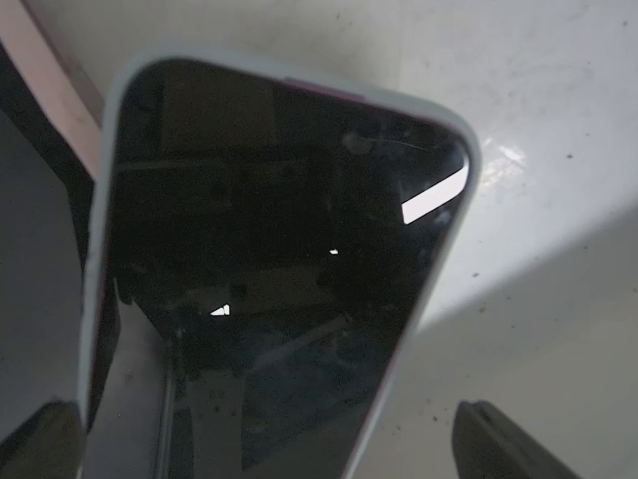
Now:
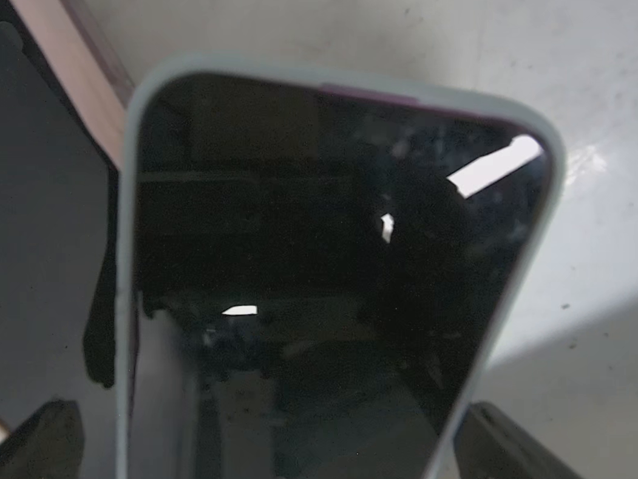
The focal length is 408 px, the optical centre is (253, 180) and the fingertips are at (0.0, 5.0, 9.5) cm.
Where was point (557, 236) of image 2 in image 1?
[472, 217]
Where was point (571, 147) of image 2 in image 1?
[481, 141]
